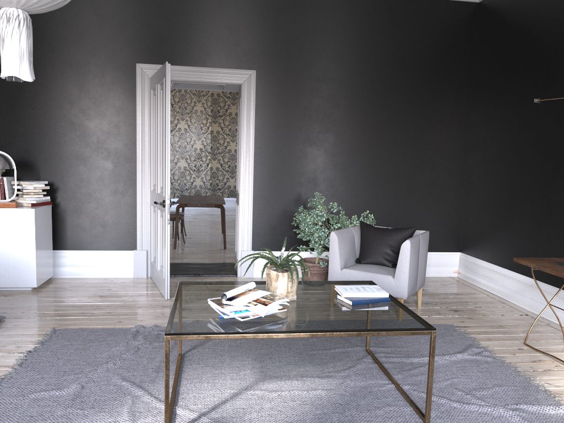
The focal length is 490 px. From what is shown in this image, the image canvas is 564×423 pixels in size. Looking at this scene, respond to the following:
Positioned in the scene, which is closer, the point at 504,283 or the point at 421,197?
the point at 504,283

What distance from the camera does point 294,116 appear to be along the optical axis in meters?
6.01

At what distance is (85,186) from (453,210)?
4.63m

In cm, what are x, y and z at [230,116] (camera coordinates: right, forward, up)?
(-155, 1474, 316)

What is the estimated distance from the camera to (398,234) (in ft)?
15.7

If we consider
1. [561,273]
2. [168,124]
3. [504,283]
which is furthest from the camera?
[504,283]

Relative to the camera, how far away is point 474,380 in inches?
131

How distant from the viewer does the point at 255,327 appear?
2.58 metres

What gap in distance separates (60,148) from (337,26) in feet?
11.8

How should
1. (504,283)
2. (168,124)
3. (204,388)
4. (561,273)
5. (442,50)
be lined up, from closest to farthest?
(204,388) < (561,273) < (168,124) < (504,283) < (442,50)

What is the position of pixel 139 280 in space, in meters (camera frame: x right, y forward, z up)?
(-1.70, 5.82, -0.70)

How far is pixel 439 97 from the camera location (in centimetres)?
623

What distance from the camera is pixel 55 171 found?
224 inches

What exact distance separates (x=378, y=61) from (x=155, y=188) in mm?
3142

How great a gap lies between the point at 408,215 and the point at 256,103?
2422 millimetres

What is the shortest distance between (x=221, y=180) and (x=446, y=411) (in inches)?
496

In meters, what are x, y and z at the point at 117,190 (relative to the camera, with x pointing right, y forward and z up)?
(-1.96, 5.82, 0.36)

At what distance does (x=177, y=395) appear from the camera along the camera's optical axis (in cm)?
299

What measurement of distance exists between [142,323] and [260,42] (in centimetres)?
354

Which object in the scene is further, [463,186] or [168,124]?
[463,186]

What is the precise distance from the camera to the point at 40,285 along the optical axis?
5.44 meters

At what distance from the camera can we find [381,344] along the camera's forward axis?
3943 mm
